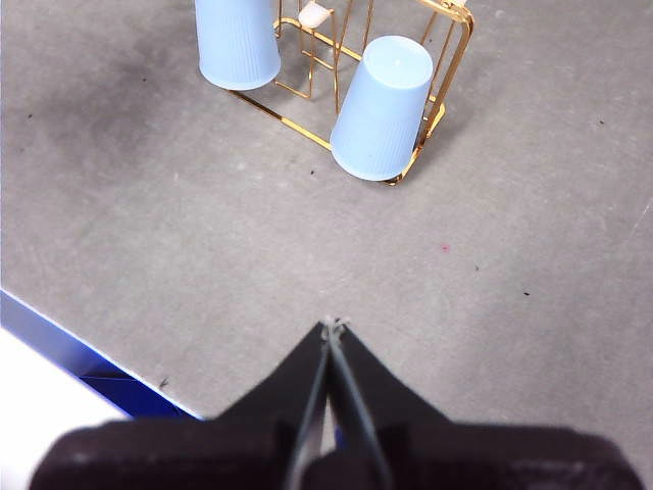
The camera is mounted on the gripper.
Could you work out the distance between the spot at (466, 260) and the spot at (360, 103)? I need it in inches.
7.6 inches
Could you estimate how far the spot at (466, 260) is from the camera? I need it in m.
0.463 meters
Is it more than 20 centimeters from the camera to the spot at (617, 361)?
yes
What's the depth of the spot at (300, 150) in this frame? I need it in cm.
49.3 centimeters
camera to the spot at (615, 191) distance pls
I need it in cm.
50.7 centimeters
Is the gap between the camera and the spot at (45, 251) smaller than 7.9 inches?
no
